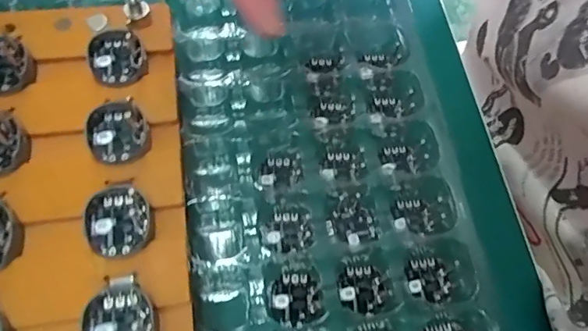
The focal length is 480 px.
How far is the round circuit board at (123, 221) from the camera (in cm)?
19.5
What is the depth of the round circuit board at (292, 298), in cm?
22.5
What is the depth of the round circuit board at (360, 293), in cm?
22.9
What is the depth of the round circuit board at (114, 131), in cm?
21.2
